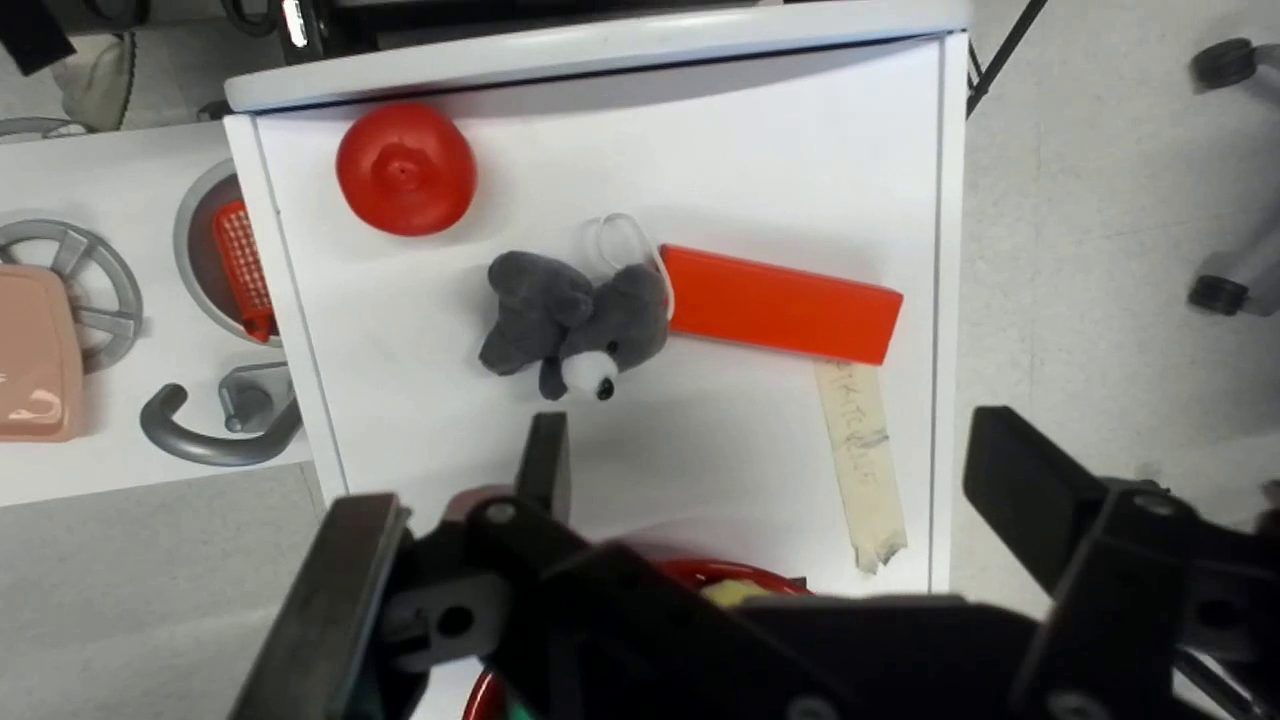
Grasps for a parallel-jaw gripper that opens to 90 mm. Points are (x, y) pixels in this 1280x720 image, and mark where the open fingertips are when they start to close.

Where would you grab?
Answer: [[308, 205], [537, 147]]

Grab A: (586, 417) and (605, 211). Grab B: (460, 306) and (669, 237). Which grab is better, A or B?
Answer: A

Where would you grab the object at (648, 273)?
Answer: [[565, 409], [577, 224]]

